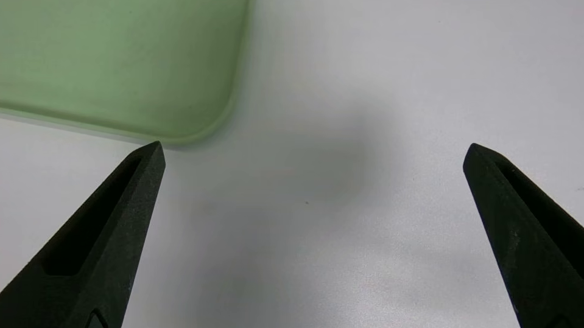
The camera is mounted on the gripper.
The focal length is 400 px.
<question>Depth to the spot at (447, 222), please.</question>
<answer>0.216 meters.</answer>
<question>I'd like the distance from the camera to the spot at (446, 203).</question>
<answer>0.216 meters.</answer>
<question>Guess how far the spot at (427, 92) is from the lens.</question>
<answer>0.220 meters.</answer>
<question>Is the spot at (138, 103) less than 0.54 meters from the camera? Yes or no?</question>
<answer>Yes.</answer>
